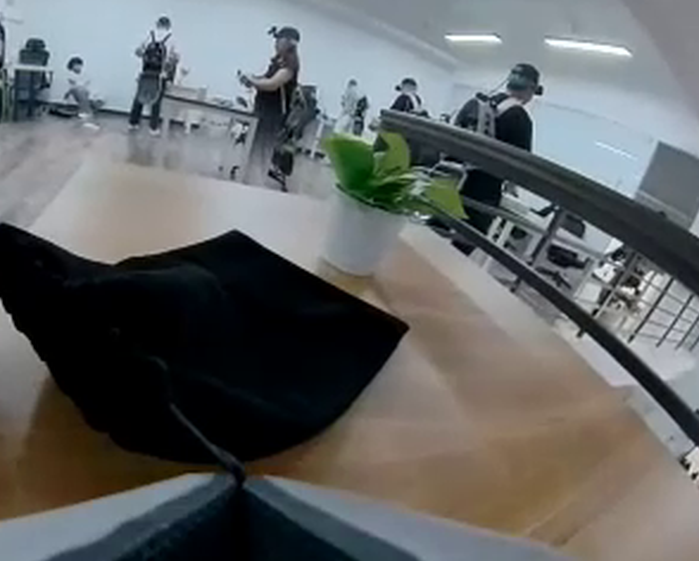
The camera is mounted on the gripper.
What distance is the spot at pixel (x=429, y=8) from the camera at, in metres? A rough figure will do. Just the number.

5.35

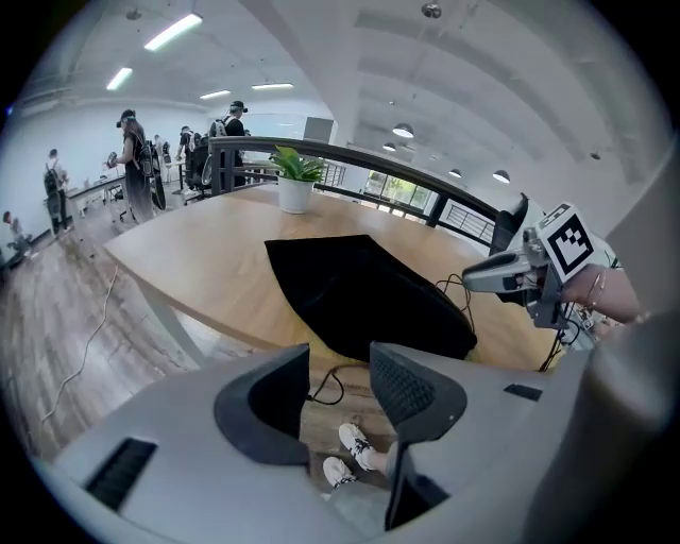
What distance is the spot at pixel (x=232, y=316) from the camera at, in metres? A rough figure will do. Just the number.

0.15

